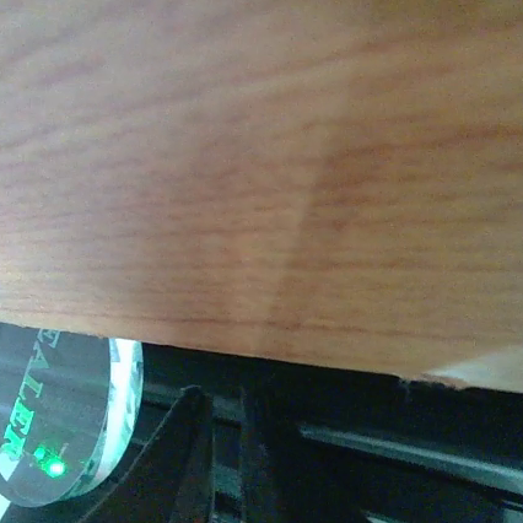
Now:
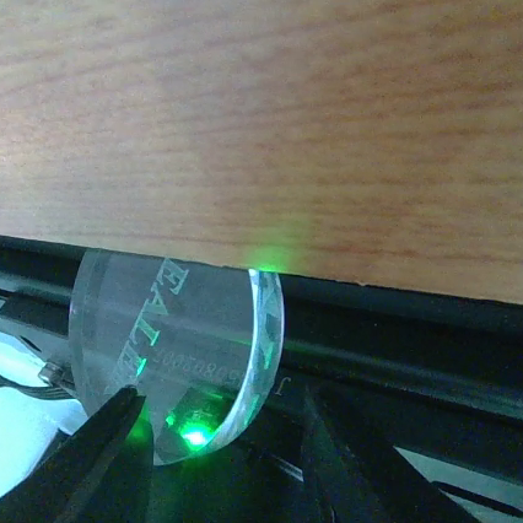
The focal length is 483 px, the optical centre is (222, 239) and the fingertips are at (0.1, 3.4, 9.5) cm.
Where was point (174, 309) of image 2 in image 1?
[54, 362]
